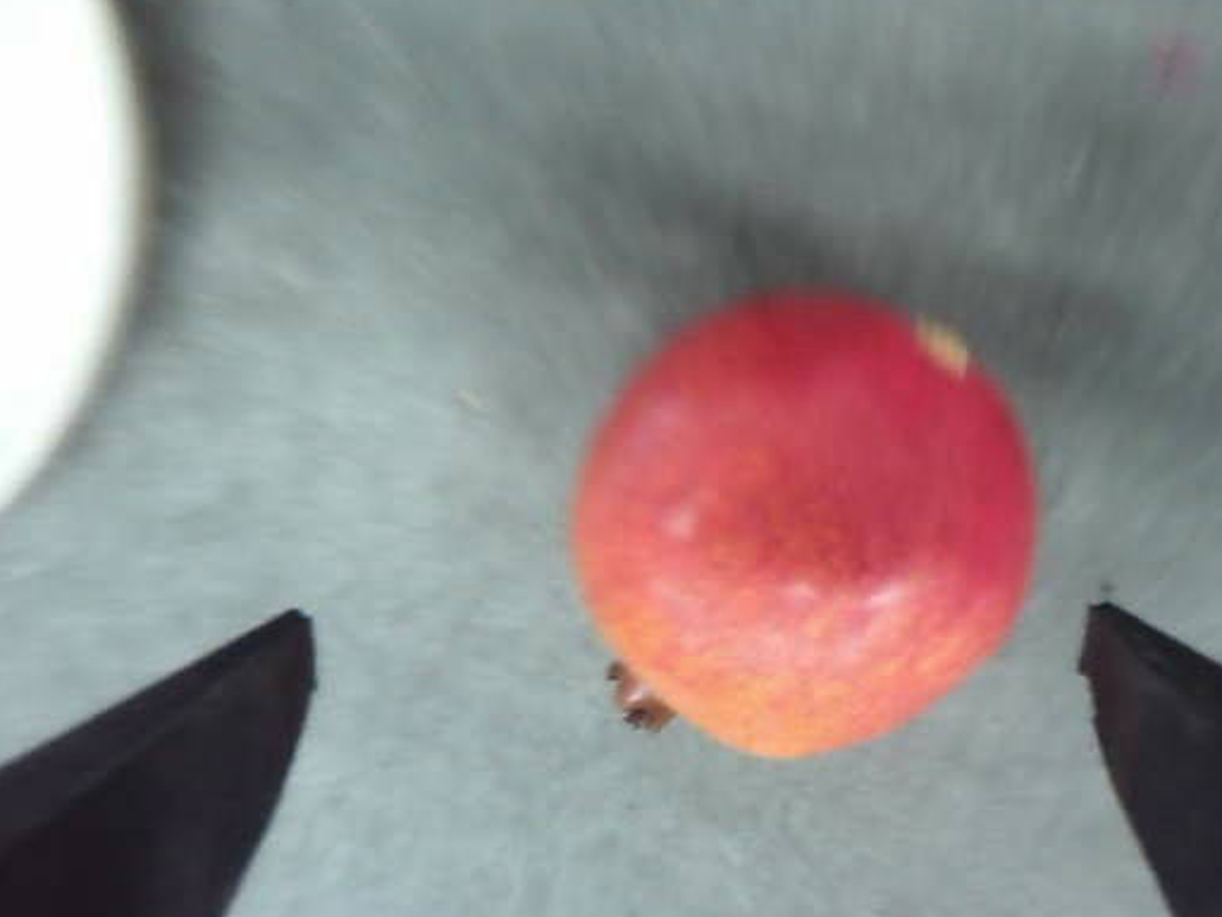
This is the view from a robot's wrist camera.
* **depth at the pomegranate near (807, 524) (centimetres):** 15.8
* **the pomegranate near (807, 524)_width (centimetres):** 7.7
